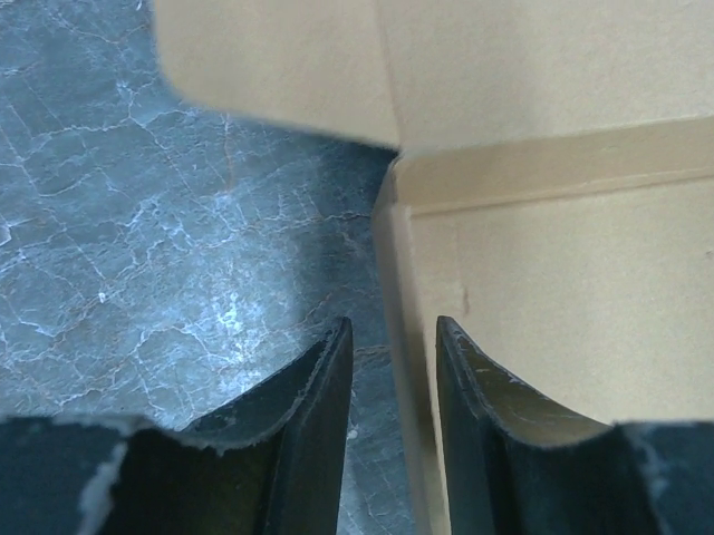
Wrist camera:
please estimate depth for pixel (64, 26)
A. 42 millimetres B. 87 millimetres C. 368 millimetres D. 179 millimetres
D.
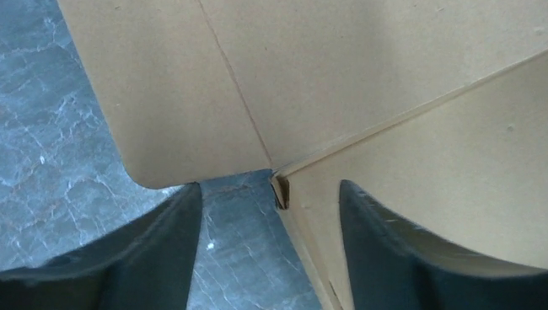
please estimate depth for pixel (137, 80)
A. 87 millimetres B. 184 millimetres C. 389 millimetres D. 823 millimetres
B.
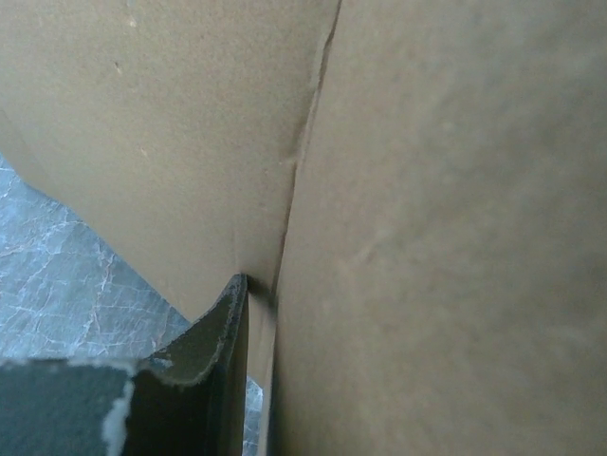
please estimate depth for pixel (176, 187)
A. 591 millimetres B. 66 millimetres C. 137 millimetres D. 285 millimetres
C.
